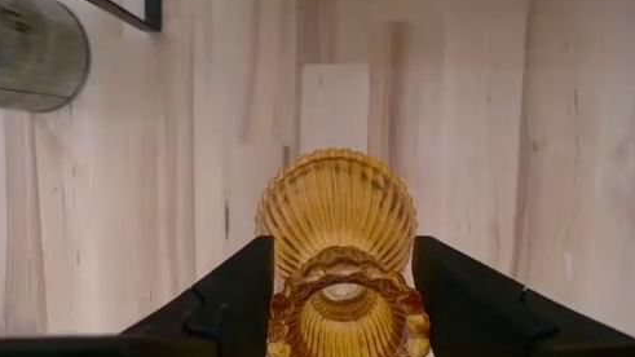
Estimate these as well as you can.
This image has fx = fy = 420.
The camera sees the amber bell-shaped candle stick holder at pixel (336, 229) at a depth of ten centimetres.
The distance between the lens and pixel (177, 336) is six centimetres.
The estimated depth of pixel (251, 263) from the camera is nine centimetres.
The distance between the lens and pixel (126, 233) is twenty-nine centimetres.
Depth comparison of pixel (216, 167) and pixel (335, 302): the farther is pixel (216, 167).
